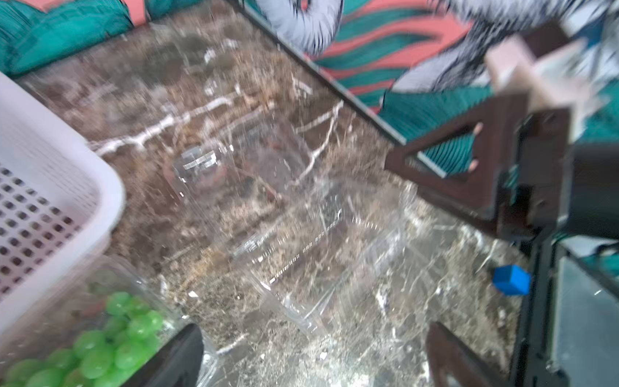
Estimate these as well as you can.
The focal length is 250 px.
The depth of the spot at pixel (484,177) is 138 mm.
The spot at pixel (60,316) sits 230 mm from the camera.
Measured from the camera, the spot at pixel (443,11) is 345 mm away.
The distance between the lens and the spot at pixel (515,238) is 152 mm.
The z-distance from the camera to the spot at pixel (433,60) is 390 mm.
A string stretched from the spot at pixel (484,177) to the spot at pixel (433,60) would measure 330 mm.
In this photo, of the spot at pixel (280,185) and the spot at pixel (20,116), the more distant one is the spot at pixel (280,185).
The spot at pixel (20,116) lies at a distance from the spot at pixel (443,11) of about 473 mm.
